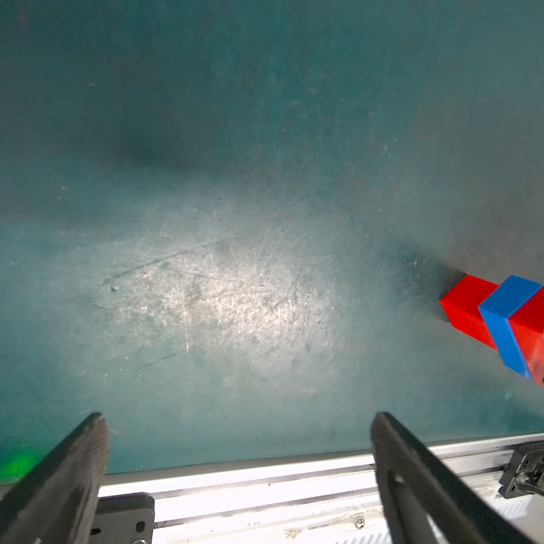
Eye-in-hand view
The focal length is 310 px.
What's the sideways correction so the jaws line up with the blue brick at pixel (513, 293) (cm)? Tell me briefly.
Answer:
Roughly 18 cm right.
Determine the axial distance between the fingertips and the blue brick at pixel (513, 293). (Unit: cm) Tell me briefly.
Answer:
It's 10 cm.
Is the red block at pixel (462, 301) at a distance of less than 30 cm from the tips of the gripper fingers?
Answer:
Yes.
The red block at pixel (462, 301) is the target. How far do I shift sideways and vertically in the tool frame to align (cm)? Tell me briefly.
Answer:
Move 17 cm right and 4 cm down.
